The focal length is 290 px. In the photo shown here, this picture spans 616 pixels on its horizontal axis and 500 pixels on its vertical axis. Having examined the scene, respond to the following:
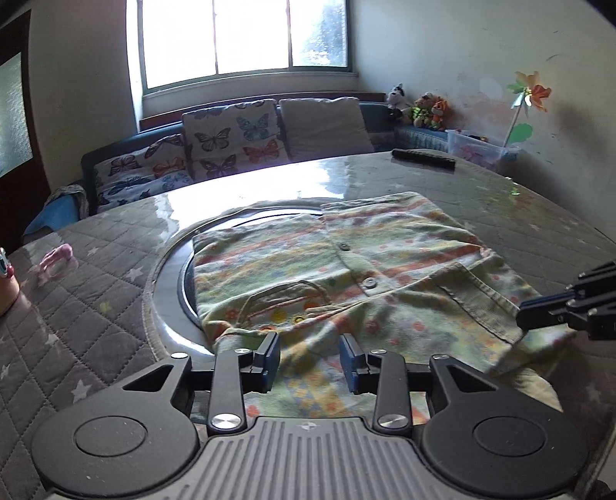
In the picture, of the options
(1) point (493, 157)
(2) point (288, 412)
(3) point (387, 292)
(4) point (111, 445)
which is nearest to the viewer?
(4) point (111, 445)

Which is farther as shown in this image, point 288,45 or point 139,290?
point 288,45

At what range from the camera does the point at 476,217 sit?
382mm

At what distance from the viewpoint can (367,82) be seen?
234.3 cm

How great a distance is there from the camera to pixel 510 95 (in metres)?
1.172

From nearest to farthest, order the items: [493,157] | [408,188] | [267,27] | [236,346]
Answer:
[236,346]
[408,188]
[493,157]
[267,27]

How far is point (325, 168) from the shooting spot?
56.5 centimetres

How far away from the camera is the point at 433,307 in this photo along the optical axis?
0.700 feet

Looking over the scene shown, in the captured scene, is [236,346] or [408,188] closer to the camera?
[236,346]

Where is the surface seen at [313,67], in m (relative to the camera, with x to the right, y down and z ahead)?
(0.022, -1.994, 2.312)

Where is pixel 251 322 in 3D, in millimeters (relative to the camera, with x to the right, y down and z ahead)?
(-49, 43, 230)

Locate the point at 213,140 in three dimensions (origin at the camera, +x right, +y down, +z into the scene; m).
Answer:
(-0.582, -0.773, 1.523)

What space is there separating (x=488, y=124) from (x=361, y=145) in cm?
91.0

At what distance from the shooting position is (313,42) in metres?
2.193

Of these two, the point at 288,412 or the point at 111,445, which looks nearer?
the point at 111,445

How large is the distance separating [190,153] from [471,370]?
1800 millimetres

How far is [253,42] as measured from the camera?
200.2 centimetres

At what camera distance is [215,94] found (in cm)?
203.5

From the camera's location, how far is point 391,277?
0.884ft

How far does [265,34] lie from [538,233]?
9.268ft

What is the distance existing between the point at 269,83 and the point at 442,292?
2635 millimetres

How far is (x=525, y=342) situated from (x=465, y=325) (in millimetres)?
58

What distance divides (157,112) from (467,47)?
242.7 cm
